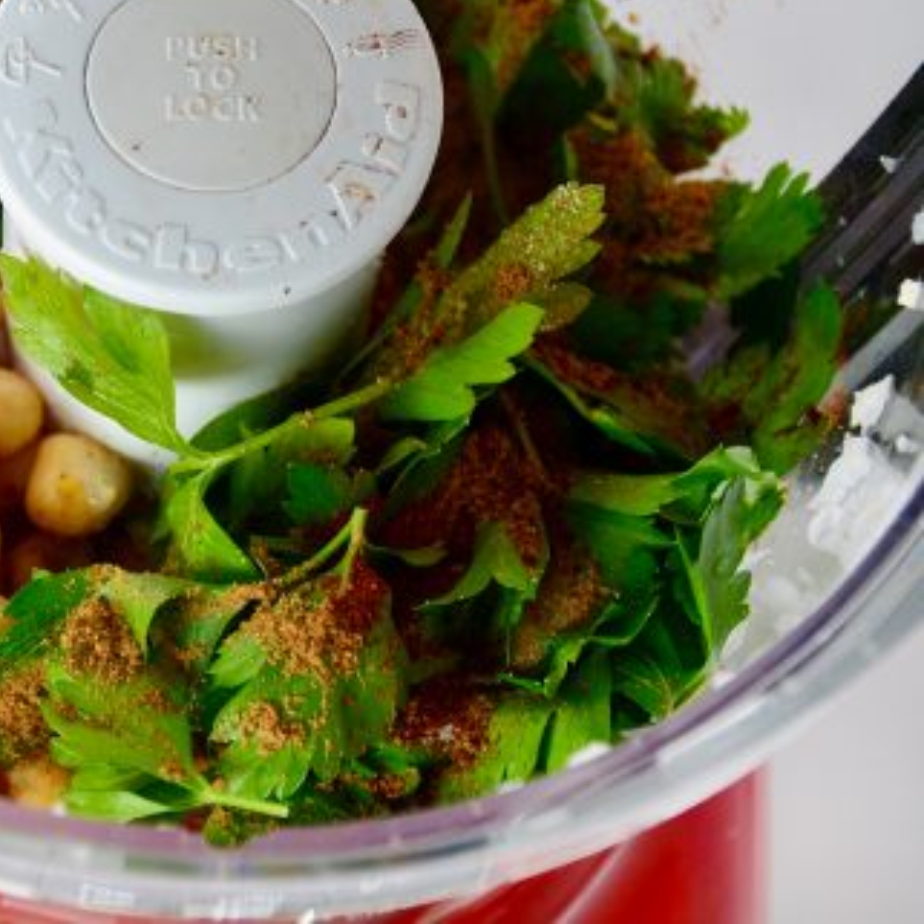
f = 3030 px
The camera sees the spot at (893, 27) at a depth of 0.367 m.
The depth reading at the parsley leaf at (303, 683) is 0.317 m.
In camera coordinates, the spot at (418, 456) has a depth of 0.332 m.
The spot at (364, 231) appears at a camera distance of 0.326 m.
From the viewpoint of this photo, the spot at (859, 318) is 0.354 m away.
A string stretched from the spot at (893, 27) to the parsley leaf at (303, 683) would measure 0.117 m.
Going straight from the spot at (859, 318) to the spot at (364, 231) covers 0.067 m.
